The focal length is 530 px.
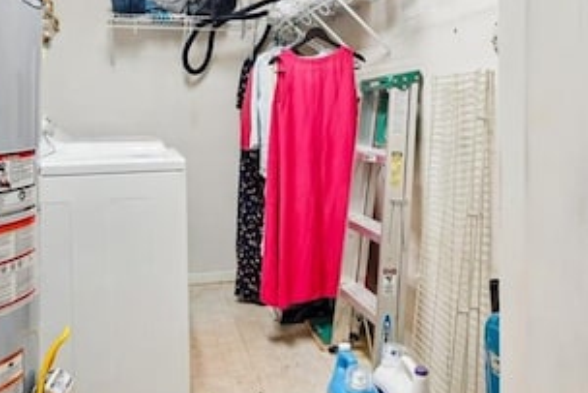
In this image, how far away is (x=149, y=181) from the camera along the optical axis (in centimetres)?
210

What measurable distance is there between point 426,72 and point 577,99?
1.63 m

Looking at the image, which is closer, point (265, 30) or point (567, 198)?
point (567, 198)

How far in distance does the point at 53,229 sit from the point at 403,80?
154cm

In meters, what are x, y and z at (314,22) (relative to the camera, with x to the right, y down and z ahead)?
(0.12, -1.03, 2.99)

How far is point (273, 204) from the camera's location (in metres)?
2.68

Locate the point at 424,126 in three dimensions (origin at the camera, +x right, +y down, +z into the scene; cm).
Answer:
(57, -31, 224)

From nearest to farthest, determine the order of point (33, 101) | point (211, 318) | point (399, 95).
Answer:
point (33, 101) < point (399, 95) < point (211, 318)

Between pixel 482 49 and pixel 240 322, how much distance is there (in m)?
2.05

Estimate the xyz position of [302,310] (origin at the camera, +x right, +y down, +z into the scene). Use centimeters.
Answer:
(5, 61, 307)

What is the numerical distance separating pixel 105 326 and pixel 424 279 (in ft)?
4.11

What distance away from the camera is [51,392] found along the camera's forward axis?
1598 millimetres

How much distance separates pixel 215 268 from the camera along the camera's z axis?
12.6ft

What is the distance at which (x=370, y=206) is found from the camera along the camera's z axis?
8.72 feet

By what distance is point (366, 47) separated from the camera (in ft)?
9.44

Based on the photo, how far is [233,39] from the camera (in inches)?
140

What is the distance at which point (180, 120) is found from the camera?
11.9 ft

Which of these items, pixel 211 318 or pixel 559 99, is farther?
pixel 211 318

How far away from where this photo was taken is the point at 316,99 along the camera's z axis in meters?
2.60

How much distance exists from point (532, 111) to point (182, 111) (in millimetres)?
3087

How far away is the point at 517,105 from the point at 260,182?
7.97 ft

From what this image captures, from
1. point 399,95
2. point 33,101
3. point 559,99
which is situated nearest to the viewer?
point 559,99

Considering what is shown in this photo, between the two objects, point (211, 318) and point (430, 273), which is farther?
point (211, 318)
